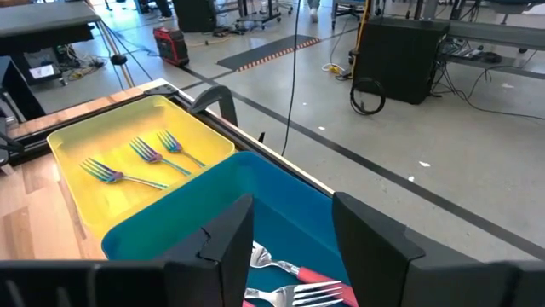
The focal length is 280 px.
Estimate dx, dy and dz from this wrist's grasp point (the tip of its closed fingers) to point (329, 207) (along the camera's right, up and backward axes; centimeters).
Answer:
(4.9, -3.3, -16.9)

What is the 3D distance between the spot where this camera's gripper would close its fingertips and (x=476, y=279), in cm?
6.9

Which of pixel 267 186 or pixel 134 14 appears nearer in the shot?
pixel 267 186

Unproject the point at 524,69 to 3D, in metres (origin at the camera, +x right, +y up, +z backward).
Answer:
(1.923, 0.653, -2.070)

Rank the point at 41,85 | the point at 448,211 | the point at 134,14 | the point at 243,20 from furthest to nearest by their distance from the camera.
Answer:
1. the point at 134,14
2. the point at 243,20
3. the point at 41,85
4. the point at 448,211

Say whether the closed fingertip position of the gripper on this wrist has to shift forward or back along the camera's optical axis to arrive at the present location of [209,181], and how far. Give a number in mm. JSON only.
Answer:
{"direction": "forward", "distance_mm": 220}

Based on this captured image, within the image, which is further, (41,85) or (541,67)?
(41,85)

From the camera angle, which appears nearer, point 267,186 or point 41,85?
point 267,186

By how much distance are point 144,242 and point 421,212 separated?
4.485 ft

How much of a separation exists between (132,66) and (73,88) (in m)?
0.701

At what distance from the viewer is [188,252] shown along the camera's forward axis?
0.199ft

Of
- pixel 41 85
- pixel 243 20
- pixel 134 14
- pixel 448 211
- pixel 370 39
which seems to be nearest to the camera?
pixel 448 211

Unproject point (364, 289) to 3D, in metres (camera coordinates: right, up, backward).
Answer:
(0.028, -0.039, -0.081)

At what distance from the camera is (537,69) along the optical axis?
211.0 cm

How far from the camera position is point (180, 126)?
1.568 ft

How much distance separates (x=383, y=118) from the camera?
2020 mm

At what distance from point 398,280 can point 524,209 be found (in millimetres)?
1725

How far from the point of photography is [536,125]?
5.936 feet

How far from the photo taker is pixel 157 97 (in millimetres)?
507

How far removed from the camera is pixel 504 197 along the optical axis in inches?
53.74

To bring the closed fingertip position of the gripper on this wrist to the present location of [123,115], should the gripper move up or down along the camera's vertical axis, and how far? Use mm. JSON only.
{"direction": "up", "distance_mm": 89}

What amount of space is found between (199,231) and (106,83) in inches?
139.10

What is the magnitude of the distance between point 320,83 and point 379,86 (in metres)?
0.664

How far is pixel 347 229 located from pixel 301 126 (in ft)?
6.426

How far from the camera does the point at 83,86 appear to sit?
2.990 metres

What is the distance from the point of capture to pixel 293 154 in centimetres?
177.4

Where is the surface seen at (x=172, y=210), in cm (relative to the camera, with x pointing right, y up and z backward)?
(-10.8, -6.0, -30.6)
